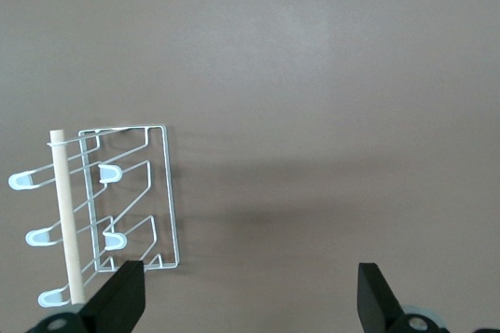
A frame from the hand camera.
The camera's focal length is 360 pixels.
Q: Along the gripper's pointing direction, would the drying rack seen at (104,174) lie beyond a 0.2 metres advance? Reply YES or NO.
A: YES
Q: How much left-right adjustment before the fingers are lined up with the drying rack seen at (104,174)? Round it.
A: left: 7 inches
